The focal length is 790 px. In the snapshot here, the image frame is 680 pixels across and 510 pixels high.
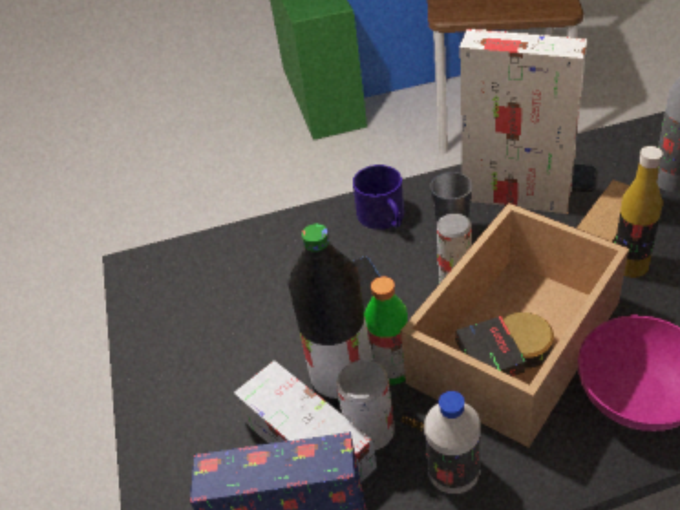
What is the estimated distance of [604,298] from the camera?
1.099 metres

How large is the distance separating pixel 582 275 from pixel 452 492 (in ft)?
1.318

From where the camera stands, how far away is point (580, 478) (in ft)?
3.296

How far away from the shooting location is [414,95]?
2740 millimetres

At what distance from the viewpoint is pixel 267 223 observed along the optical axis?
4.689 ft

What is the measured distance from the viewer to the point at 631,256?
1202mm

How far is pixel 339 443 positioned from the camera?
85.5 centimetres

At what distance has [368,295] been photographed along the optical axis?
126.6cm

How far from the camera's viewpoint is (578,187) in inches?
54.68

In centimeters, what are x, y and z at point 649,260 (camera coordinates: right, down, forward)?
(49.6, 0.9, 122.1)

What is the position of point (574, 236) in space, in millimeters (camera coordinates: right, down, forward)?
(352, -27, 1154)

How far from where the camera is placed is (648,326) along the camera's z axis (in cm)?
110.0

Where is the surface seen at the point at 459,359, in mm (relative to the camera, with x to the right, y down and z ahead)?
(155, 135, 1016)

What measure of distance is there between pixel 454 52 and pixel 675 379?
73.67 inches

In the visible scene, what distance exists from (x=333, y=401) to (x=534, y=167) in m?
0.526

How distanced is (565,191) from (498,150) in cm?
13.8
